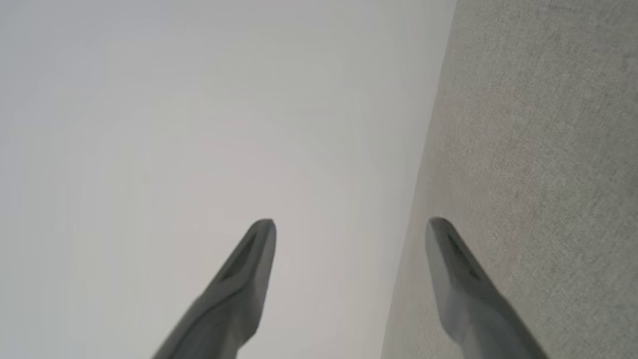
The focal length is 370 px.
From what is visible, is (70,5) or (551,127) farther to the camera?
(70,5)

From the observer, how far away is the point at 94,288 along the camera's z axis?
68.7cm

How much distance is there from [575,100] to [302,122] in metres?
0.441

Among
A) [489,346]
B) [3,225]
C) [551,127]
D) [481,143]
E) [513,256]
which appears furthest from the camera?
[3,225]

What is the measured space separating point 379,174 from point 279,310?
0.340 m

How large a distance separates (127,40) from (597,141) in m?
0.553

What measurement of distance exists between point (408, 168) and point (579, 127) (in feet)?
1.495

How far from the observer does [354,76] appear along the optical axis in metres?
0.546

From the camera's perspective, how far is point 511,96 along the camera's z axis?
21.5 centimetres

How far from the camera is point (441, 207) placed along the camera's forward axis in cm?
33.0

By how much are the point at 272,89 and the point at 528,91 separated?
410mm

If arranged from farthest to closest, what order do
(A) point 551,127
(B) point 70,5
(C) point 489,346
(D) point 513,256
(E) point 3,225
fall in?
1. (E) point 3,225
2. (B) point 70,5
3. (D) point 513,256
4. (A) point 551,127
5. (C) point 489,346

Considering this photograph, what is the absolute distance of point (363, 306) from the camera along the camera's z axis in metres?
0.747

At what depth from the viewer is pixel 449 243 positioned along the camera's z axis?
0.087 metres

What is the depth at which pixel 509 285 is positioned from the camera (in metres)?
0.215

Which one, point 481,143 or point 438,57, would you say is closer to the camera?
point 481,143

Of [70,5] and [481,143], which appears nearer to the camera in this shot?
[481,143]

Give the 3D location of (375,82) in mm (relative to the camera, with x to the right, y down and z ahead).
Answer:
(86, -145, 549)

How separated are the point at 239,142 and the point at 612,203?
50.8cm

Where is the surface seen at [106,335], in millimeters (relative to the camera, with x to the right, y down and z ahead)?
(-409, 300, 739)

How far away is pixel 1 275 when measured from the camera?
0.661m

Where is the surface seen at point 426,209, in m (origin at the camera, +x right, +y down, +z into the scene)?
(0.112, 0.032, 0.383)

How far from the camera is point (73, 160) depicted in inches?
22.66
